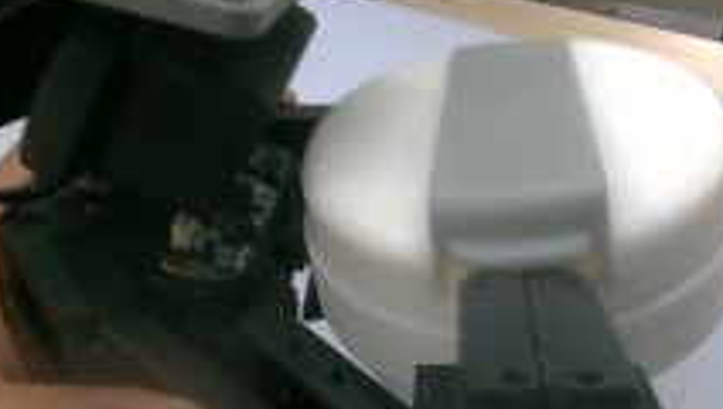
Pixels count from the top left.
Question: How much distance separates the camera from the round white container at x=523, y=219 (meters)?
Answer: ~0.09 m

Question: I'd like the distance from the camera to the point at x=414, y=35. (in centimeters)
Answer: ~48 cm

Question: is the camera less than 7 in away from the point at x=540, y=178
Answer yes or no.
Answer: yes

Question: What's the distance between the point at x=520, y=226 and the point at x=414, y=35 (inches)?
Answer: ~16 in

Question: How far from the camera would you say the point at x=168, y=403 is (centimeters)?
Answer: ~11 cm

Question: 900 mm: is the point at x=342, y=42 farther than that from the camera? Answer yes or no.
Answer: no

